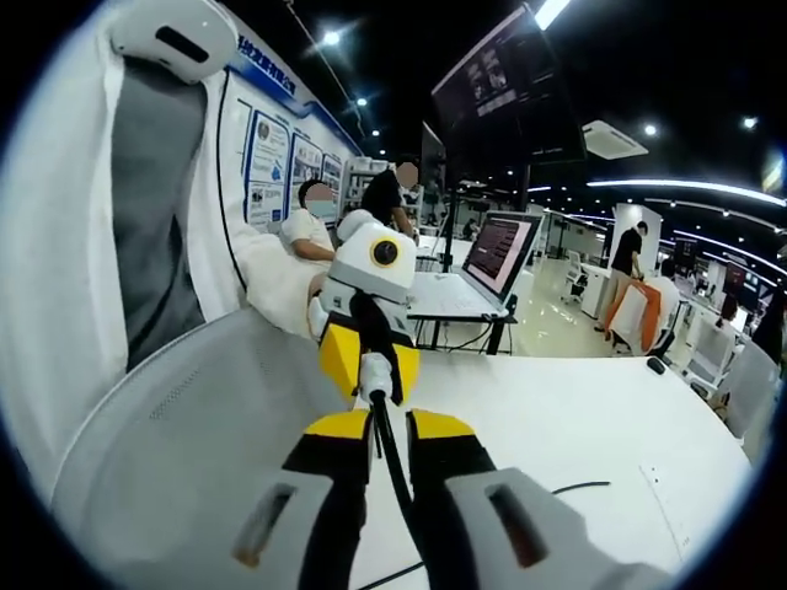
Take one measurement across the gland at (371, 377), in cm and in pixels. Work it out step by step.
Physical span ≈ 1.9 cm
Edges: (359, 377), (391, 379)
Span in the image = √((391 − 359)² + (379 − 377)²) = 32 px
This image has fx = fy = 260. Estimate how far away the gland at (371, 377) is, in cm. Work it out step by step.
Distance from the camera = focal length × physical span / span in the image = 260 × 1.9 / 32 = 15.4 cm
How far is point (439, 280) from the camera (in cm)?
77.9
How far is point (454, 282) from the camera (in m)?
0.776
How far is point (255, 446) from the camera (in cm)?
23.3
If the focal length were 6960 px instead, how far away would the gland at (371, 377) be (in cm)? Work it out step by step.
Distance from the camera = focal length × physical span / span in the image = 6960 × 1.9 / 32 = 413.2 cm
